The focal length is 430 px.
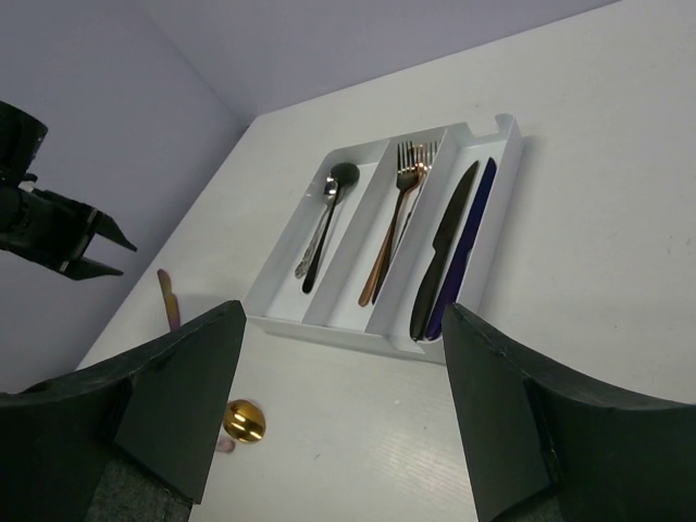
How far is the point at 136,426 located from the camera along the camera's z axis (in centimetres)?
8.0

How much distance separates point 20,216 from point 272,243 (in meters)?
0.282

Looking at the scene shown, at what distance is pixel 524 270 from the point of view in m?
0.356

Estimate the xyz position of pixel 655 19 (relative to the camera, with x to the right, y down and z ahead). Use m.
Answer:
(0.318, -0.255, 0.451)

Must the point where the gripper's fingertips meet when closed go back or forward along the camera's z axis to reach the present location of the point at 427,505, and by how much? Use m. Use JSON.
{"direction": "forward", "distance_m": 0.138}

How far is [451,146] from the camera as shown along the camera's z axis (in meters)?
0.478

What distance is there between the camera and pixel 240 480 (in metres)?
0.385

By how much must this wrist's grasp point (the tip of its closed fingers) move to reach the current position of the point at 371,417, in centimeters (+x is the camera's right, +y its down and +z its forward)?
(1.7, 11.2, 20.3)

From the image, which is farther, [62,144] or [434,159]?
[62,144]

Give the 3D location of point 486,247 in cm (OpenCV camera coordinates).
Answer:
(11.3, -0.9, 37.3)

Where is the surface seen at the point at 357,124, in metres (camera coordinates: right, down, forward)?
(-0.001, -0.211, 0.676)

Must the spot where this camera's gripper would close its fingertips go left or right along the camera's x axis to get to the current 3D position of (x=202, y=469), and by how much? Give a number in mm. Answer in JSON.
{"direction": "left", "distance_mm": 36}

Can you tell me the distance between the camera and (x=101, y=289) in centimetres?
77.2

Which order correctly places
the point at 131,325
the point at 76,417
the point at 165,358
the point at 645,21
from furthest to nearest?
the point at 131,325 → the point at 645,21 → the point at 165,358 → the point at 76,417

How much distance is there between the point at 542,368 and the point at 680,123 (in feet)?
1.261

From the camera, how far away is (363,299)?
429 mm

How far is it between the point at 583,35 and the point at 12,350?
0.934 m

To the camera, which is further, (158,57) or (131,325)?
(158,57)

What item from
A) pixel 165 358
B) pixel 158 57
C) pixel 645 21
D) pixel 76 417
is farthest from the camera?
pixel 158 57

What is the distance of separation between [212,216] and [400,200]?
1.366ft

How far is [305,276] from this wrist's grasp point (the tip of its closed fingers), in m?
0.362

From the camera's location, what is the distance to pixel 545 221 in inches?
14.73

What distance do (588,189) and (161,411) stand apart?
381 millimetres

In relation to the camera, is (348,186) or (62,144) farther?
(62,144)

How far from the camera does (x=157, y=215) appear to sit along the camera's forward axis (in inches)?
33.45

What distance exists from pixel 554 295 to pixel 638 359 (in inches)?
2.90

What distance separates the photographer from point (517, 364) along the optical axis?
0.292ft
